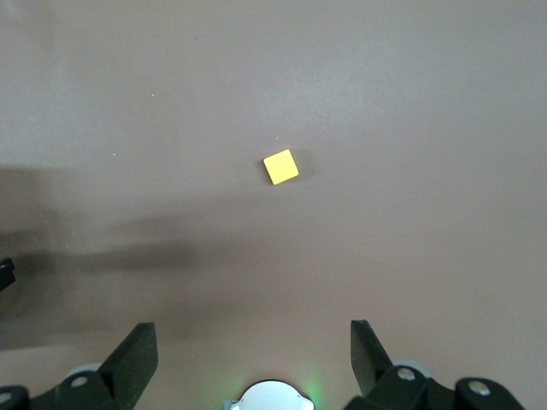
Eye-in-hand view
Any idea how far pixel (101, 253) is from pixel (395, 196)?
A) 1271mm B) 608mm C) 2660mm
B
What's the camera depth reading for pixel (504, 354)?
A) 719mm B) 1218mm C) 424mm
A
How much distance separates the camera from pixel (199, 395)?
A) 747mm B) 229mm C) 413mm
A
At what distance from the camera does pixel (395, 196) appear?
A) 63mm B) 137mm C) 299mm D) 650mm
D
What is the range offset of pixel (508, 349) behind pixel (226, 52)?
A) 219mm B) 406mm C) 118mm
C
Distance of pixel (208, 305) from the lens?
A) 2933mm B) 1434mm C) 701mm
C
